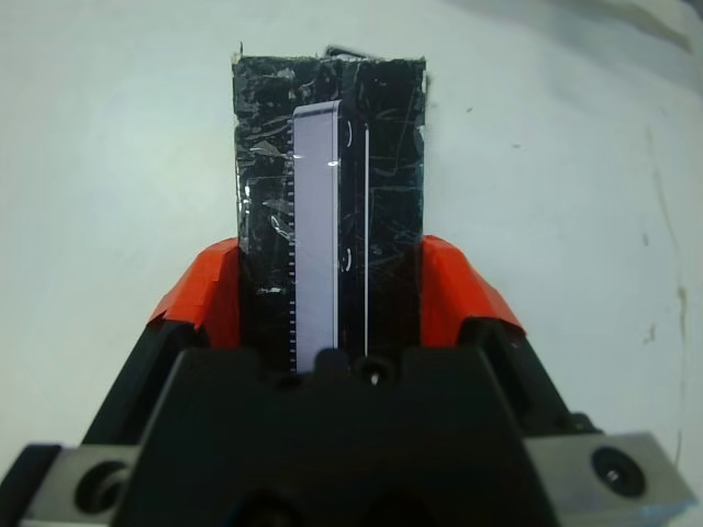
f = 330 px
**Question:** Please report the distance between the lens and the spot at column 31, row 419. Tell me briefly.
**Answer:** Somewhere near 11.9 cm.

**Question:** Which is farther away in this picture, the spot at column 359, row 259 or the spot at column 614, row 168? Tell me briefly.
**Answer:** Probably the spot at column 614, row 168.

**Question:** How far off is the lid @ column 328, row 187 from the spot at column 614, row 168? Tell me briefly.
**Answer:** Close to 18.5 cm.

**Question:** Using depth, how far is the spot at column 359, row 259 from the spot at column 267, row 174? Tell me briefly.
**Answer:** Approximately 4.1 cm.

